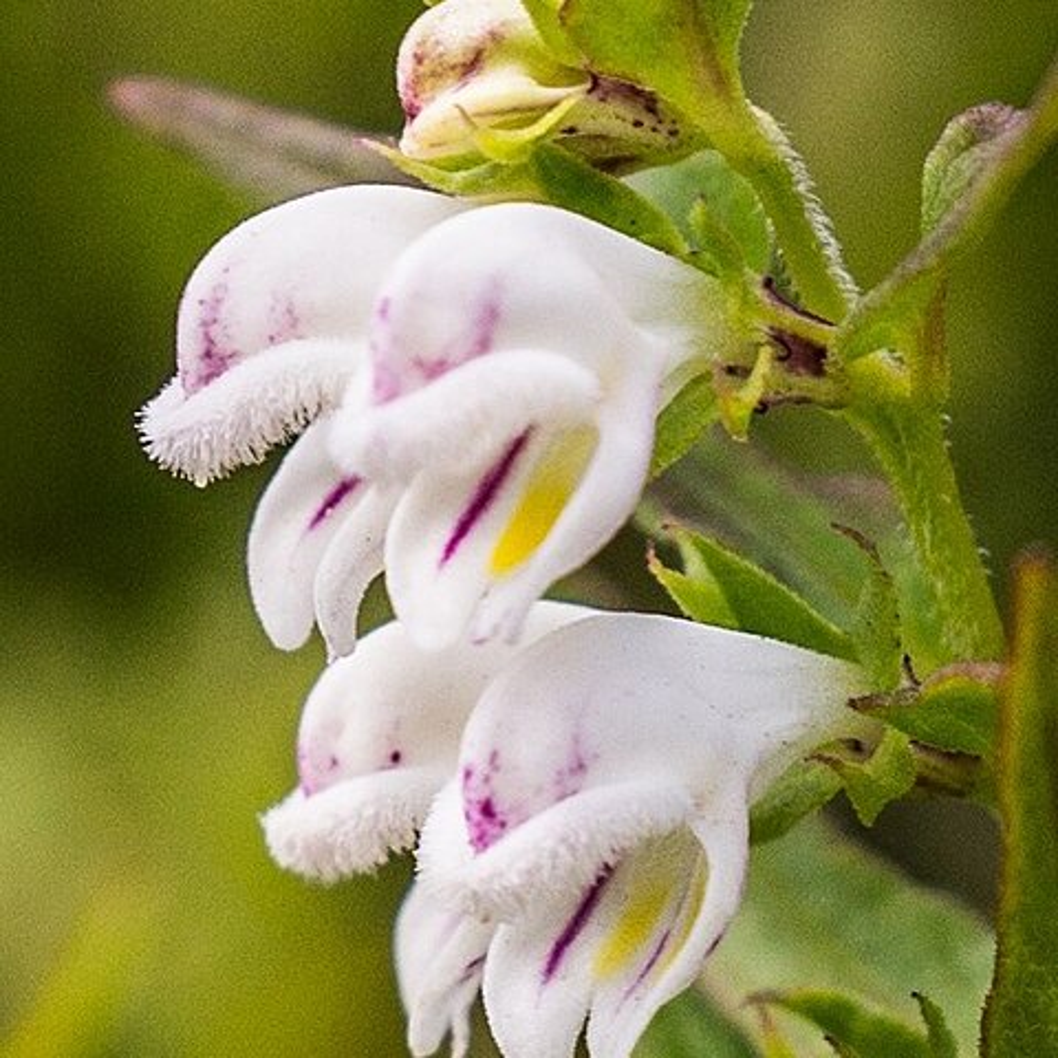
(1) please estimate depth for the green stem at (929, 514)
Use a full sentence.
Solution: The distance from the camera to the green stem at (929, 514) comes out to 98 mm.
(2) Please determine how far apart the white hairy fringe at (245, 408) and the green stem at (929, 514) are. Answer in a sentence.
Solution: Between the white hairy fringe at (245, 408) and the green stem at (929, 514), the distance is 18 mm.
